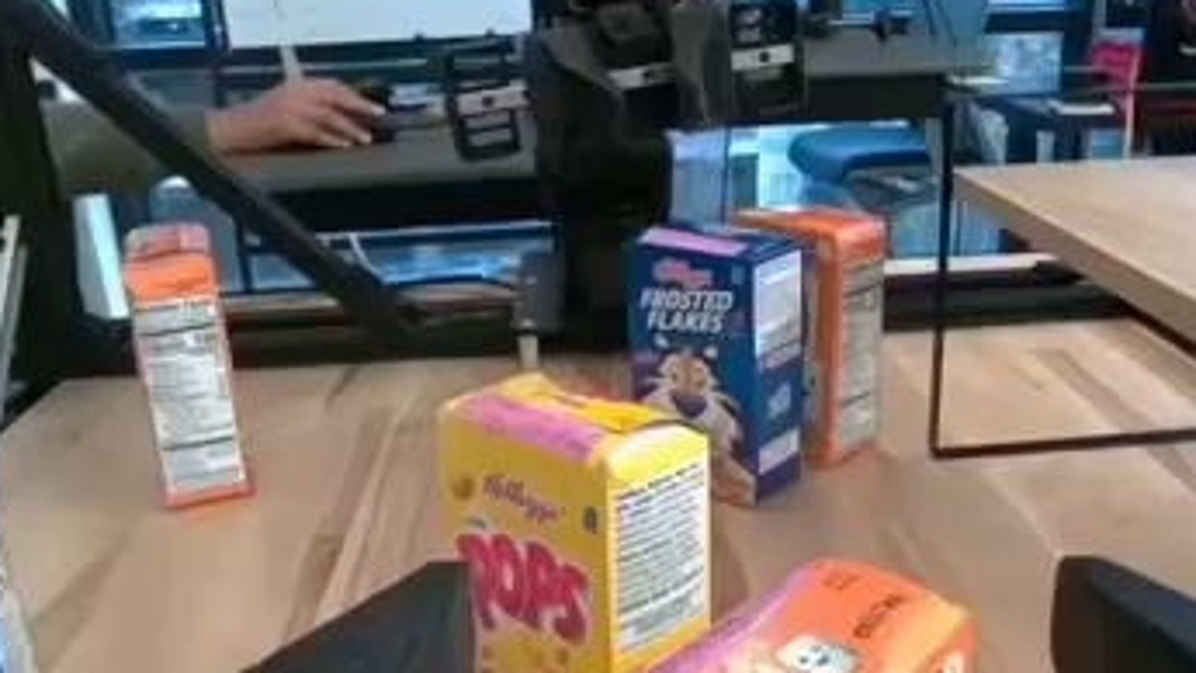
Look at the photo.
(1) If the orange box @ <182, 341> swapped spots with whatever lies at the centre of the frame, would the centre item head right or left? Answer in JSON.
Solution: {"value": "left"}
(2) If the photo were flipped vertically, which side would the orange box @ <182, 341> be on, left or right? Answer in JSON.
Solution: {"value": "left"}
